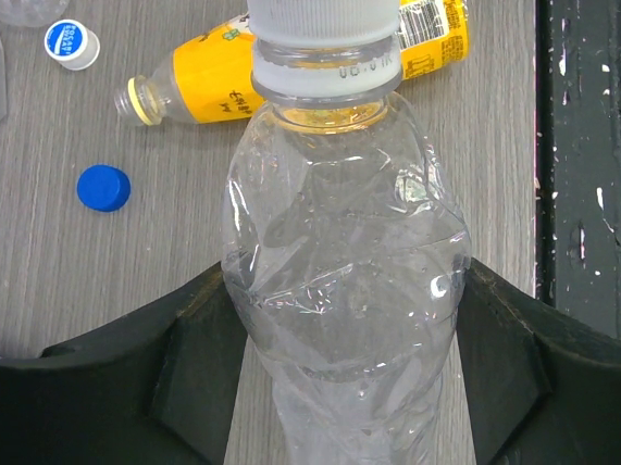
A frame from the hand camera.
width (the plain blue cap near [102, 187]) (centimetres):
3.3
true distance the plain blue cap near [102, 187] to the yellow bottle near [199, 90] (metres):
0.095
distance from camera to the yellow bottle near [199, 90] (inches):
10.6
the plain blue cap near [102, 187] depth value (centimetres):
29.9
